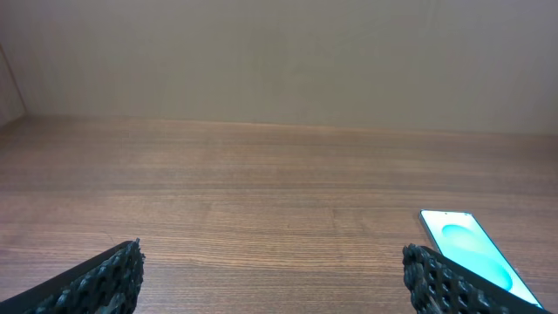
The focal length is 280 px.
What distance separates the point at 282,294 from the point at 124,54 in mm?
550

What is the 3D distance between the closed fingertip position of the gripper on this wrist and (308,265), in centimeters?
22.8

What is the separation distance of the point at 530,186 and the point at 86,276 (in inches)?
23.69

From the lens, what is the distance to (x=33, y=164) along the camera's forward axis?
456 millimetres

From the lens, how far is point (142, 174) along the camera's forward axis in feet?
1.462

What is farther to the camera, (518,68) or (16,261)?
(518,68)

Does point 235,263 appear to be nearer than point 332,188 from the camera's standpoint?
Yes

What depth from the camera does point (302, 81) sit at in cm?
59.1

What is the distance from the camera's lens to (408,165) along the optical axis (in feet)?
1.641

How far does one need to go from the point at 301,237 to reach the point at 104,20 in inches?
21.51

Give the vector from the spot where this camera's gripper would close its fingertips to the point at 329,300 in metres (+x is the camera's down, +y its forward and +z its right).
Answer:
(0.103, 0.175, 0.048)

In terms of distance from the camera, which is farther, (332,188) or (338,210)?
(332,188)

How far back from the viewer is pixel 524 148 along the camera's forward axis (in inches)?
22.82

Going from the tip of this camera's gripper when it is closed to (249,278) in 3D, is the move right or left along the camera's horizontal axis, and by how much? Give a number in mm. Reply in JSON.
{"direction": "left", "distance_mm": 30}

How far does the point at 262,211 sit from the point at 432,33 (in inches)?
18.60

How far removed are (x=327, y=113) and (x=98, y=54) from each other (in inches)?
19.22

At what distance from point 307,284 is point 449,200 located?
0.268 metres

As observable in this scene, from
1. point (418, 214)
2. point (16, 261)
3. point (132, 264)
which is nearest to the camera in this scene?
point (132, 264)

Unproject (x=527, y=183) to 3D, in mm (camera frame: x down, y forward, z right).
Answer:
(43, 465, 413)

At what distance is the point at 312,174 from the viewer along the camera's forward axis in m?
0.465

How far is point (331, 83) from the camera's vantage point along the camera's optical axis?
591 millimetres

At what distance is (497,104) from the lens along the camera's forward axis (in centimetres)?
61.2

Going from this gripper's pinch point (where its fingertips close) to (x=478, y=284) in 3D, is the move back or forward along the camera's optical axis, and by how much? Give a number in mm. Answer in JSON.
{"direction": "back", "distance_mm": 29}

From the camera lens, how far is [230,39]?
0.551 meters

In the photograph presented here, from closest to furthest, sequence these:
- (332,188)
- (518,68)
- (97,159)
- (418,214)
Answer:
(418,214) → (332,188) → (97,159) → (518,68)

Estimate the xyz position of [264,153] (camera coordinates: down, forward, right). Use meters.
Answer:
(-0.007, 0.518, -0.028)

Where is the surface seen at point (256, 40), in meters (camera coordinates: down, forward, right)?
(-0.230, 0.551, -0.045)
